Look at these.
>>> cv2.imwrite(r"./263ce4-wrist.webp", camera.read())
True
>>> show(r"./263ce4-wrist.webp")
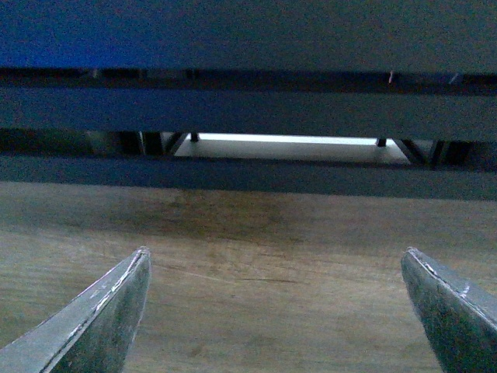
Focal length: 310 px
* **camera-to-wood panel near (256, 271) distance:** 30.3 centimetres
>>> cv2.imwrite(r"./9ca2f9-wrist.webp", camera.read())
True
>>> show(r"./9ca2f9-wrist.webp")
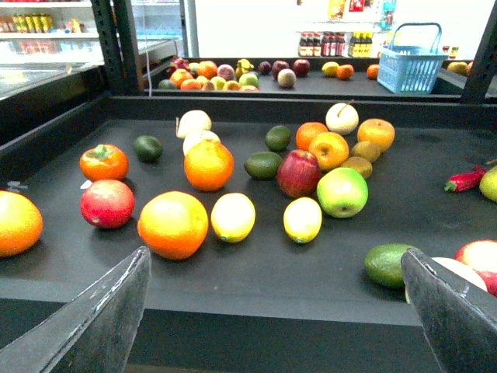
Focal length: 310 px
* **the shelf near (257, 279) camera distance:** 42.5 centimetres
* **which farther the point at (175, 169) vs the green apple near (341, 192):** the point at (175, 169)
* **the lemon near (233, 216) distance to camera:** 47.1 centimetres
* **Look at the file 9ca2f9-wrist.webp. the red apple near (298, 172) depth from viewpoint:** 57.5 centimetres
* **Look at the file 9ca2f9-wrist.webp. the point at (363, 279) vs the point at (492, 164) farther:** the point at (492, 164)
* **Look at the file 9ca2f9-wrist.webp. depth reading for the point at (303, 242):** 48.1 centimetres
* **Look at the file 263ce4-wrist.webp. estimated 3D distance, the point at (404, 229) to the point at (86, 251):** 31.4 centimetres
